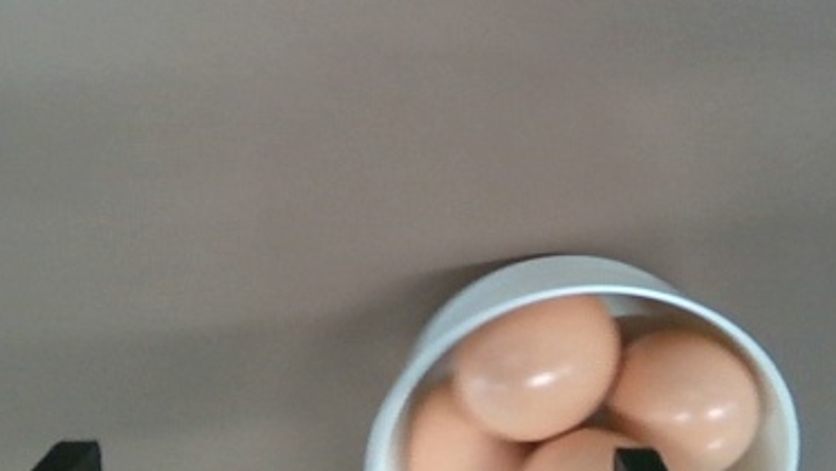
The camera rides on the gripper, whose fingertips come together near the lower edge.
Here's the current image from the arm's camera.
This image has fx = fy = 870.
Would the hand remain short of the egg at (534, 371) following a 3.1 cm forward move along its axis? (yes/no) Yes.
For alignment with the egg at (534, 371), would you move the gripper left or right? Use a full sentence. To reach the egg at (534, 371), the hand has to go right.
